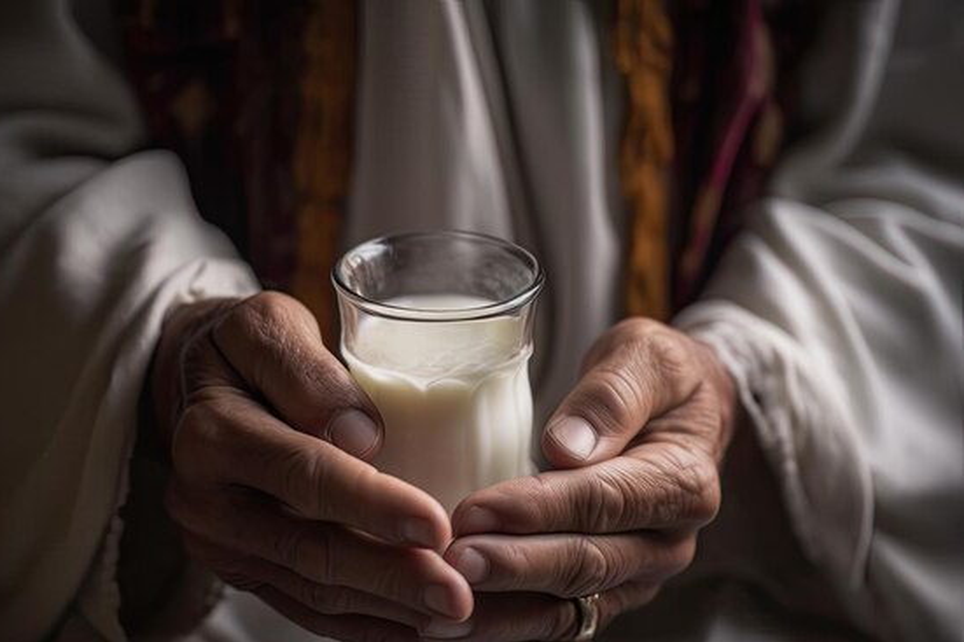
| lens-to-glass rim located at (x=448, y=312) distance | 57 cm |
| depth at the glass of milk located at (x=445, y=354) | 59 cm |
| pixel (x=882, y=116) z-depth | 78 cm |
